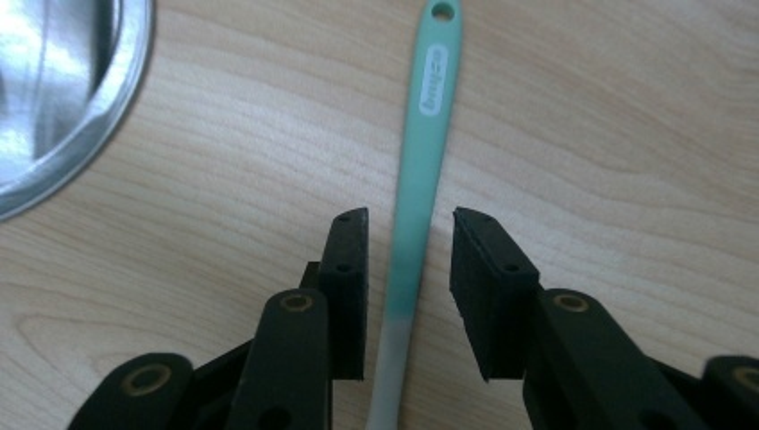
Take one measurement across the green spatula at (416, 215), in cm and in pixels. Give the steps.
Real size ≈ 1.2 cm
Edges: (393, 212), (431, 217)
Apparent size = √((431 - 393)² + (217 - 212)²) = 38 px
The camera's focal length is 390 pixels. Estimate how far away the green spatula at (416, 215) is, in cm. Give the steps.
Depth = focal length × real size / apparent size = 390 × 1.2 / 38 = 12.3 cm
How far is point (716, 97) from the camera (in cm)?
13.3
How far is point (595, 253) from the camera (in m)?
0.13
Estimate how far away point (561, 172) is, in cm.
13.1
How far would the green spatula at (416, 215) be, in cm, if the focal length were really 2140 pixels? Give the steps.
Depth = focal length × real size / apparent size = 2140 × 1.2 / 38 = 67.6 cm
